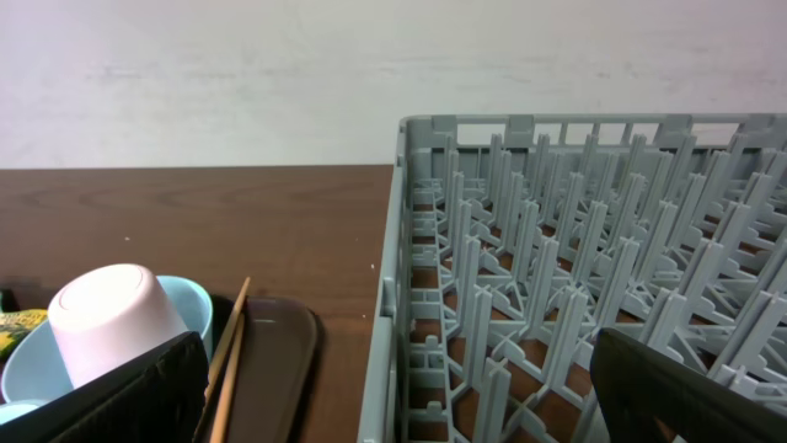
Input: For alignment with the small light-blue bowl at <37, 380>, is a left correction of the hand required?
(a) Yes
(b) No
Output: (a)
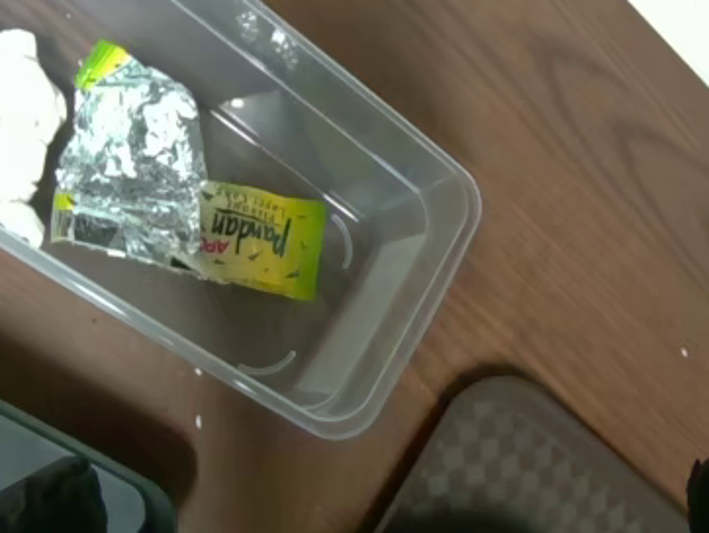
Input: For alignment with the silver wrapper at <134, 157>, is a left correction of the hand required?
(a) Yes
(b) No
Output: (a)
